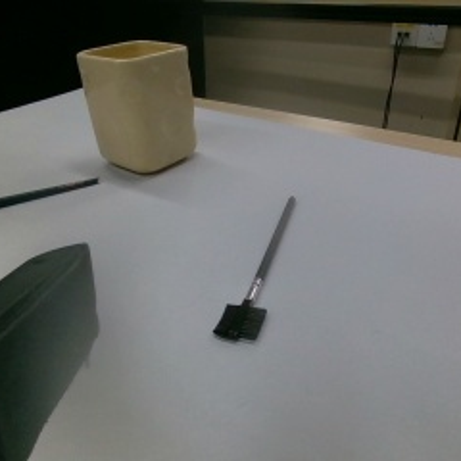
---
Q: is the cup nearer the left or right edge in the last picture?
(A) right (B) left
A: (B)
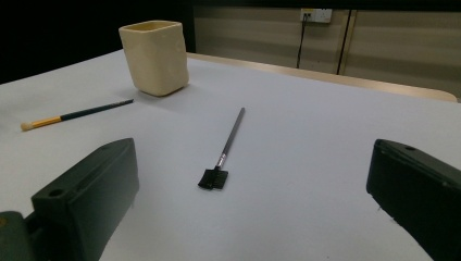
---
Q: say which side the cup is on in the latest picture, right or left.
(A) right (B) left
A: (B)
